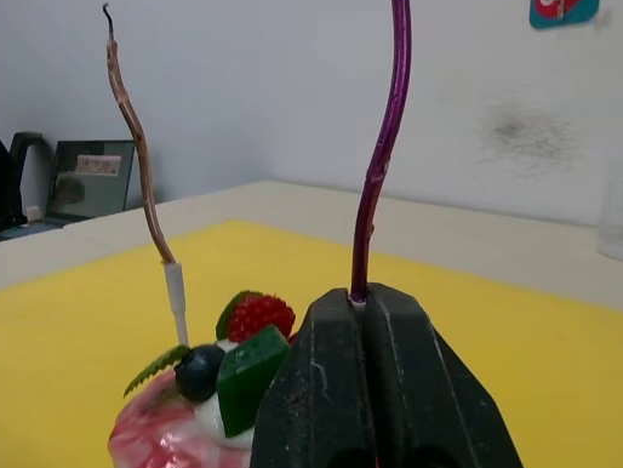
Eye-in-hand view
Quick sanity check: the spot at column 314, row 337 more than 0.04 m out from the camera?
Yep
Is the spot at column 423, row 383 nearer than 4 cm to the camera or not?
Nope
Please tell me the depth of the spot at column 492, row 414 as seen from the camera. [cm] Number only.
6.3
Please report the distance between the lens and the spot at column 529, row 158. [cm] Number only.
64.4
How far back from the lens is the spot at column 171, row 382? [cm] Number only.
12.8
